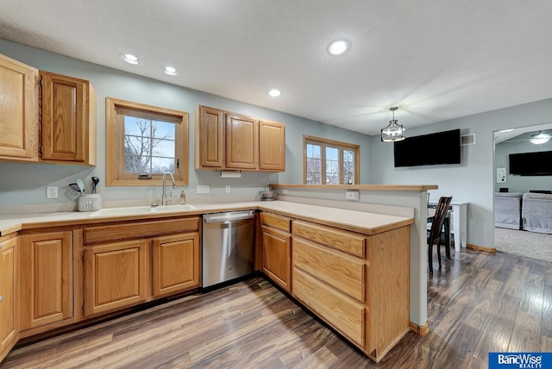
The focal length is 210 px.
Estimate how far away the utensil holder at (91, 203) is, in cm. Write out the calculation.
Endpoints: (77, 202), (102, 202)
True size ≈ 24.4 cm
Size in the image = 102 − 77 = 25 px
Distance from the camera = focal length × true size / size in the image = 210 × 24.4 / 25 = 205.0 cm
